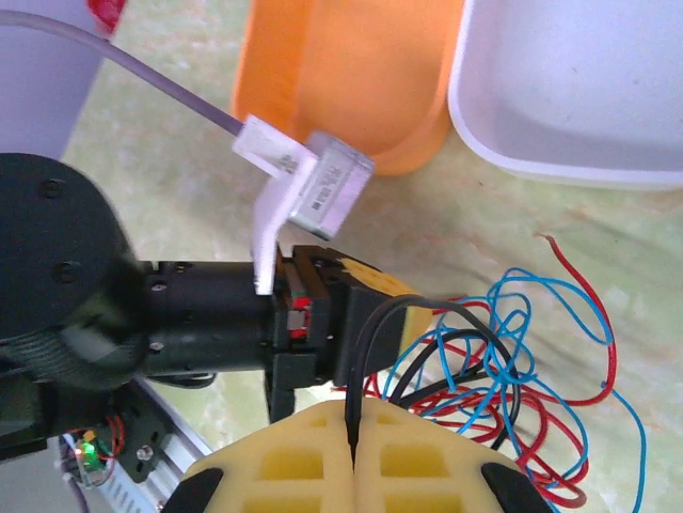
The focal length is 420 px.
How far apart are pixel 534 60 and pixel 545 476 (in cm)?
26.8

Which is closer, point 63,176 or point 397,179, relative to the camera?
point 63,176

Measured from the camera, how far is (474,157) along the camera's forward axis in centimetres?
29.5

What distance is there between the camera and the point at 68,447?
1.477ft

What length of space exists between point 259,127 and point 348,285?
0.09 m

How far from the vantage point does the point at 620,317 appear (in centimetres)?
24.8

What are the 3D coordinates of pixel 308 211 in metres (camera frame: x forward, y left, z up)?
(0.181, 0.015, 0.020)

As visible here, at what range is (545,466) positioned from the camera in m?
0.24

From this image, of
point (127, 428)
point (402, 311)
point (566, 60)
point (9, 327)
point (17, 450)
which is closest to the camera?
point (9, 327)

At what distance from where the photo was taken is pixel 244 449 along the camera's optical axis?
6.9cm

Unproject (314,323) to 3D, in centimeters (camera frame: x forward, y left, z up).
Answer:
(17.8, 1.3, -2.8)

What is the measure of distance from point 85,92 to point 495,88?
0.56 m

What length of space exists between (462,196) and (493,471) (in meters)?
0.25

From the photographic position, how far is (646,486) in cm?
23.4

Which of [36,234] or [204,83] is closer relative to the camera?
[36,234]

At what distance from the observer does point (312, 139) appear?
0.18 metres

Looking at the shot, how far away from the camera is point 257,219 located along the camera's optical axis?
0.20 m

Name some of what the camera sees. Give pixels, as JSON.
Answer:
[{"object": "black wire", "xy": [358, 363]}]
